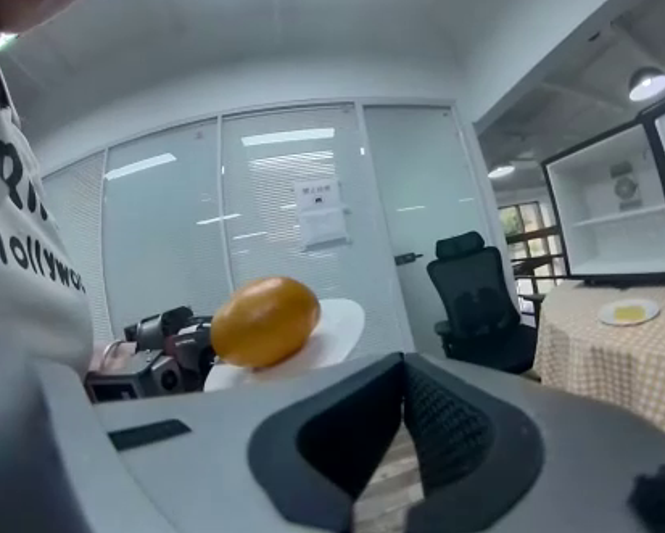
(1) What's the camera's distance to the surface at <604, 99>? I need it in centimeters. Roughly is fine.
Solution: approx. 156 centimeters
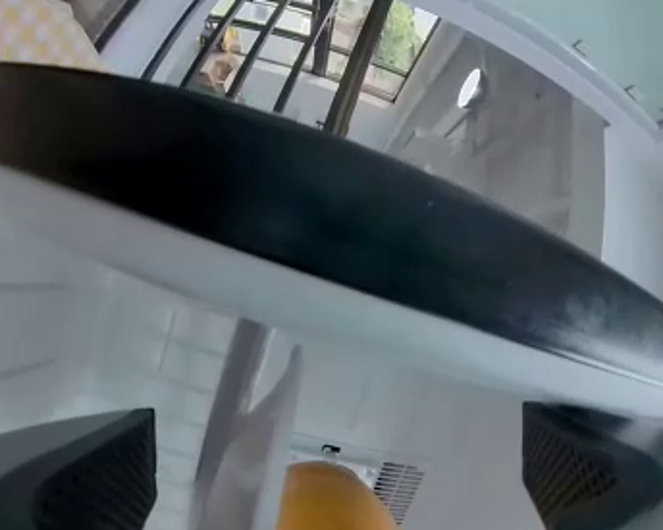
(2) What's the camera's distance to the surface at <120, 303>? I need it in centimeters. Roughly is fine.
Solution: approx. 23 centimeters
